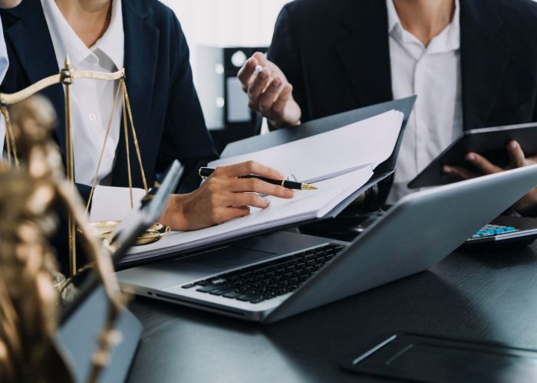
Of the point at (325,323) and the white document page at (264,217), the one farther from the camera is the white document page at (264,217).
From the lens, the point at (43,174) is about 571mm away.
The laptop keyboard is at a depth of 988mm.
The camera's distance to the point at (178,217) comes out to 1228mm.
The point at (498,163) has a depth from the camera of 1472mm.
